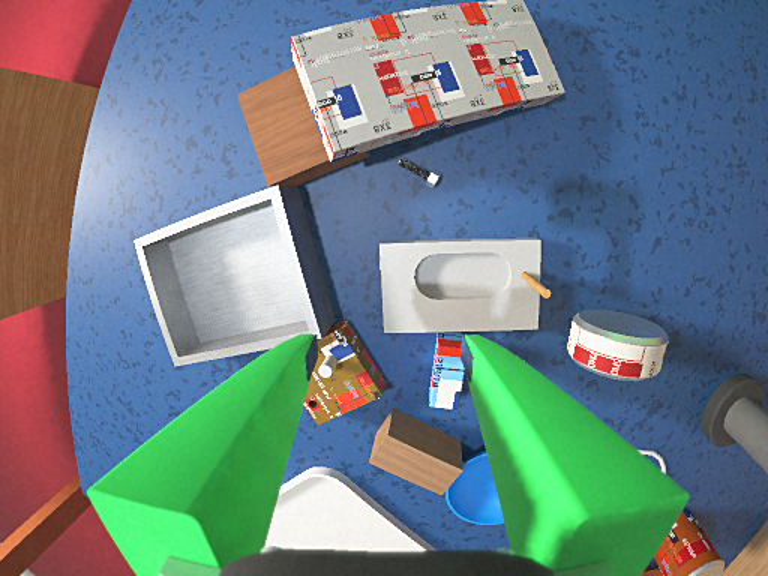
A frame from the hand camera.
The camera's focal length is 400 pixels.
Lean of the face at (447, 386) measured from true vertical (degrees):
90
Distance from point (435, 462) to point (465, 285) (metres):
0.157
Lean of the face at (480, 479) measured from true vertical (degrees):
90
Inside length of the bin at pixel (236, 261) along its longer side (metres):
0.138
